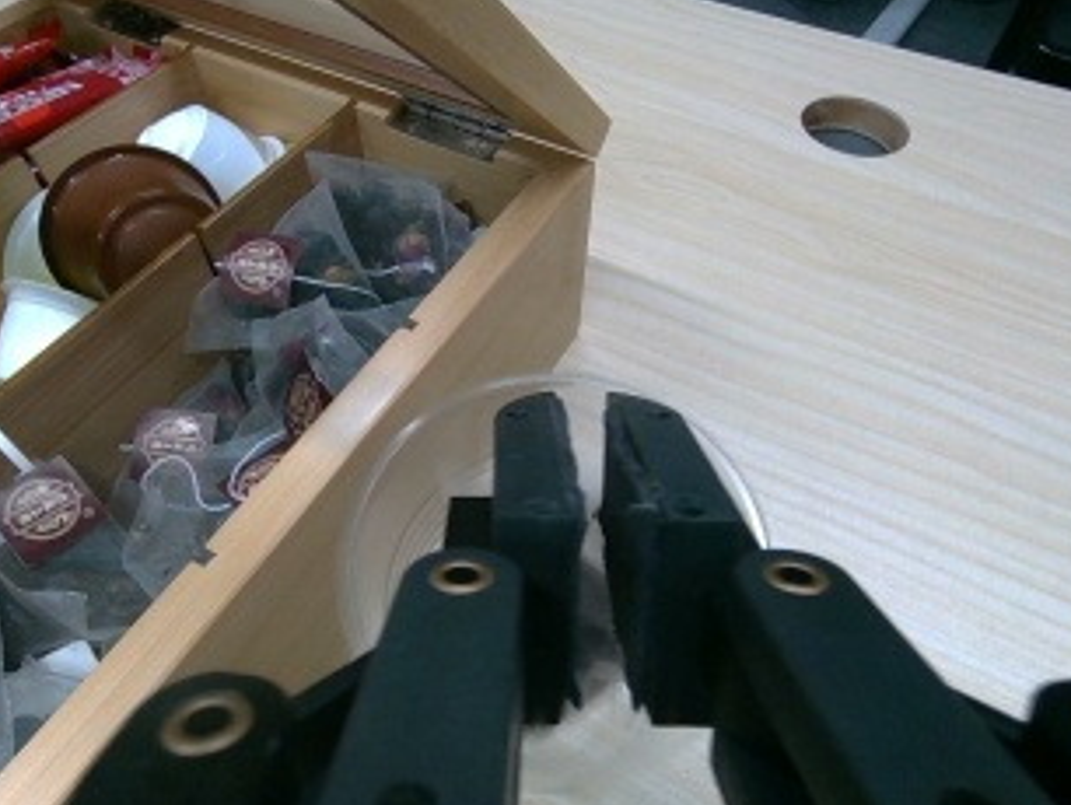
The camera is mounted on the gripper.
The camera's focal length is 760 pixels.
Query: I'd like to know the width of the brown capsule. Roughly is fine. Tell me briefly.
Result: Probably around 0.05 m.
